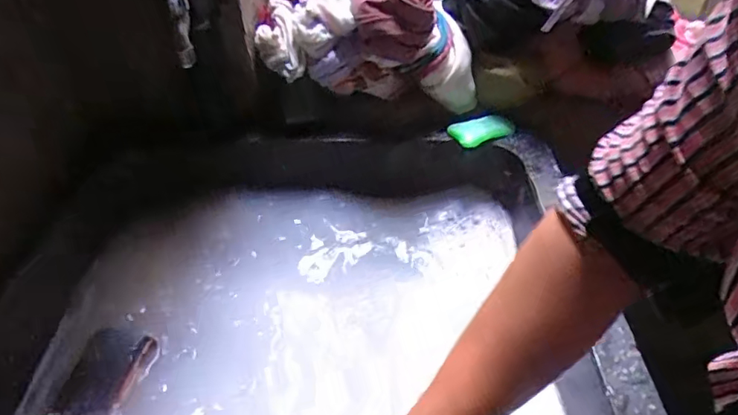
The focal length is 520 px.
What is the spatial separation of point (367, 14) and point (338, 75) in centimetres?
8.9

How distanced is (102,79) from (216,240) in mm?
222

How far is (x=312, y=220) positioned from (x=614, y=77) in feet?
1.410

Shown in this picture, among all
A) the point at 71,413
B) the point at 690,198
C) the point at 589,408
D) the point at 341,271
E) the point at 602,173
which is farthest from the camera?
the point at 341,271

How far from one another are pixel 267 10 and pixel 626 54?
1.537ft

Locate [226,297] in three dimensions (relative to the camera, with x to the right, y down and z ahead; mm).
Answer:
(-160, 101, 585)

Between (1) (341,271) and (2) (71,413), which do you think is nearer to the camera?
(2) (71,413)

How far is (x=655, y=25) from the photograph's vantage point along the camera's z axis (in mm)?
642

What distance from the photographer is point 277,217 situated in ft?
2.218

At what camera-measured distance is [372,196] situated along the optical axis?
0.698 m

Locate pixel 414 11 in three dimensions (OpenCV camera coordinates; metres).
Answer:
(0.051, -0.224, 0.595)

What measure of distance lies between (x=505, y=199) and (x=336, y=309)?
25.5 cm

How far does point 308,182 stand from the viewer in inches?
27.40

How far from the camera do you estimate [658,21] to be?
0.645 m

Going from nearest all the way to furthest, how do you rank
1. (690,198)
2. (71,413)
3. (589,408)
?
1. (690,198)
2. (589,408)
3. (71,413)

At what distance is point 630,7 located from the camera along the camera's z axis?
2.044ft

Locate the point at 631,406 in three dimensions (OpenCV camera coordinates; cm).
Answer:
(19.4, 14.7, 38.5)

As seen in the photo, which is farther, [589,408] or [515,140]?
[515,140]

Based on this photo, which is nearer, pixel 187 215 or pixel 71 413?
pixel 71 413

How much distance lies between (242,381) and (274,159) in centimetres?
28.8

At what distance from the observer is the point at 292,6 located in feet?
2.201

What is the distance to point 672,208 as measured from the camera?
258 mm

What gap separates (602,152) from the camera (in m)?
0.300
